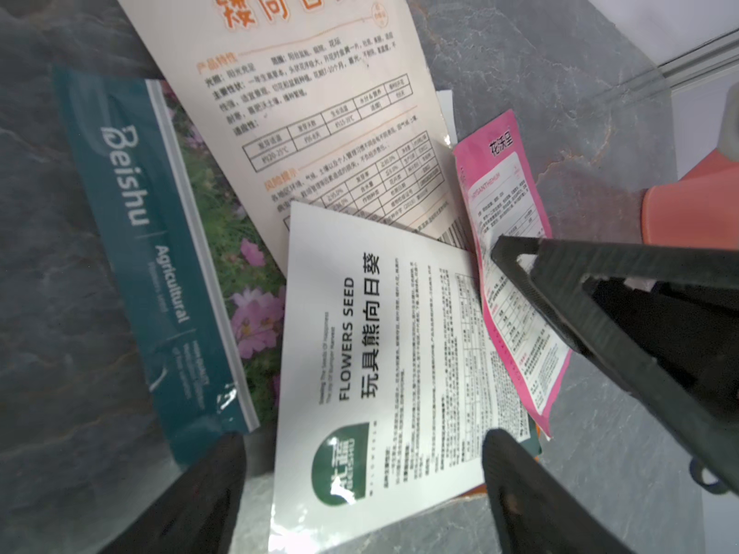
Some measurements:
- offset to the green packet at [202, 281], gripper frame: 0.051 m to the left / 0.039 m up / 0.028 m forward
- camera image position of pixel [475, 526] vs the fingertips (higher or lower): lower
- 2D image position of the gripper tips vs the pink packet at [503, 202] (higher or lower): lower
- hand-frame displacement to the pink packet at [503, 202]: 0.092 m to the right / 0.036 m up / 0.133 m forward
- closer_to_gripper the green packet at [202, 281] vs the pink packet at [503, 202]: green packet
